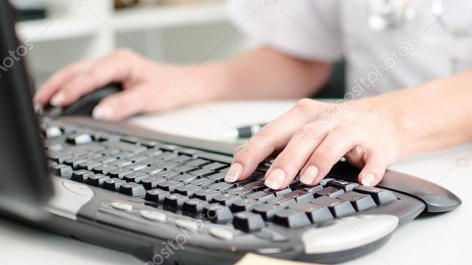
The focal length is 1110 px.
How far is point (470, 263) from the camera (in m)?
0.71
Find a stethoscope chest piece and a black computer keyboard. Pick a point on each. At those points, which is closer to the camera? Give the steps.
Stethoscope chest piece: at (389, 3), depth ≈ 134.1 cm
Black computer keyboard: at (221, 205), depth ≈ 71.8 cm
Depths: 71.8 < 134.1
Closer: black computer keyboard
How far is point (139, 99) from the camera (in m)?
1.17
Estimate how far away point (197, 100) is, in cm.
125.4
